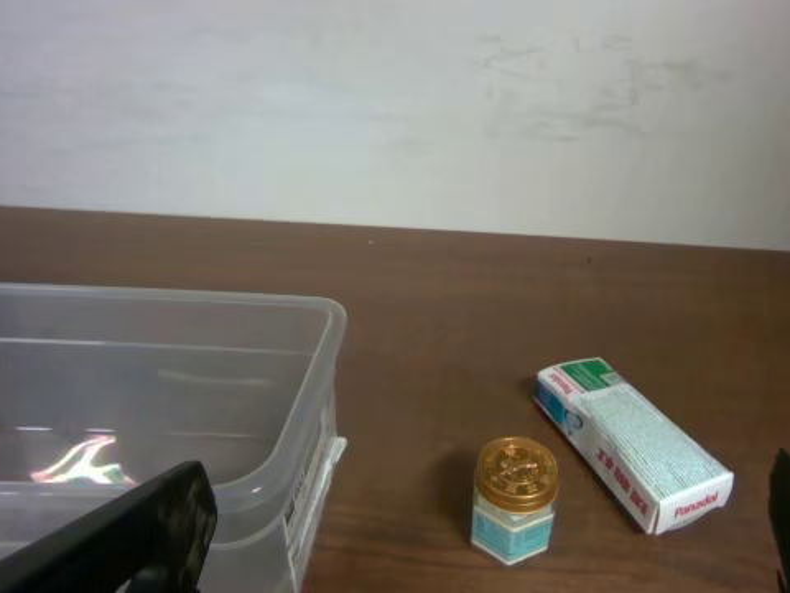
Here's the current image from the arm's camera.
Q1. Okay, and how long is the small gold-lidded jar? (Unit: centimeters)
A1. 5.9 centimeters

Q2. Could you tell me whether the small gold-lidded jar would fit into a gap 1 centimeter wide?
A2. no

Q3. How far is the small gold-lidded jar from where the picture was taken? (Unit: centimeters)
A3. 24.9 centimeters

